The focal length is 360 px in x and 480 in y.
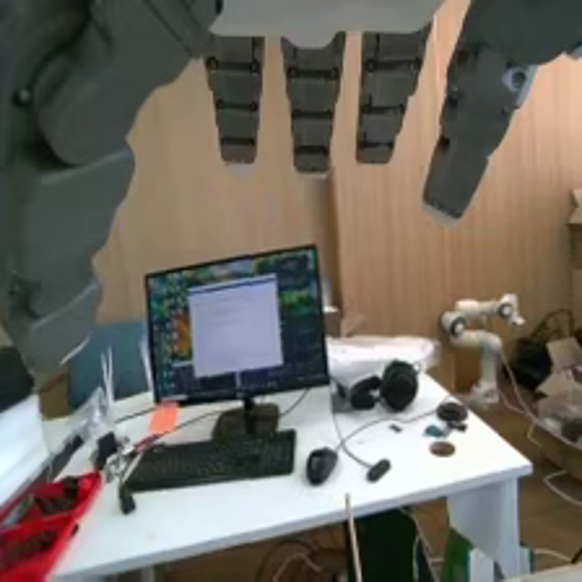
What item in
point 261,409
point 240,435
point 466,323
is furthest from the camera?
point 466,323

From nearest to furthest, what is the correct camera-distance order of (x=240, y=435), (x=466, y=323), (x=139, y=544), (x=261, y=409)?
(x=139, y=544) → (x=240, y=435) → (x=261, y=409) → (x=466, y=323)

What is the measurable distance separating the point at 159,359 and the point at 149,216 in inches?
70.41

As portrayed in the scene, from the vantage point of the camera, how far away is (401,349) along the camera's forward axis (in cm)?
118.5

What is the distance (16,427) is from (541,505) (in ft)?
7.497

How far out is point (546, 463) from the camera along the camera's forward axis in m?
2.028

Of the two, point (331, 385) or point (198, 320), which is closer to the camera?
point (198, 320)

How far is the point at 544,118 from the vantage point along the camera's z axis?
8.989ft

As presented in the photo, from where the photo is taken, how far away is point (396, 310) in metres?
2.660

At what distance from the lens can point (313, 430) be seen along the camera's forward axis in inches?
40.49

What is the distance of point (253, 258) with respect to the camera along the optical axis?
1.085 metres

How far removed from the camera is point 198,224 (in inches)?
106.08

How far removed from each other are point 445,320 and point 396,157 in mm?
966

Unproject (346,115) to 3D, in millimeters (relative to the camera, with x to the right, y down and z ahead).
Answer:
(370, -934, 2528)

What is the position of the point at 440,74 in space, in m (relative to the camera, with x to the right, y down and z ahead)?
(1.077, -1.203, 2.615)

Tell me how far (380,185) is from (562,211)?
1.538 m

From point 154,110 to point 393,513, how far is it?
8.347 ft

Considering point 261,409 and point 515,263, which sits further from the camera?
point 515,263

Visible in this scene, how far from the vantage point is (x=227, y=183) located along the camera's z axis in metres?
2.693

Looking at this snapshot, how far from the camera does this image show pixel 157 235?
267.3 cm

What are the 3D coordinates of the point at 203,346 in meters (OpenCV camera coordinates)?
(-0.278, 0.132, 1.092)

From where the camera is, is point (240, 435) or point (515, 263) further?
point (515, 263)

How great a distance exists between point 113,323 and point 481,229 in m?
2.815
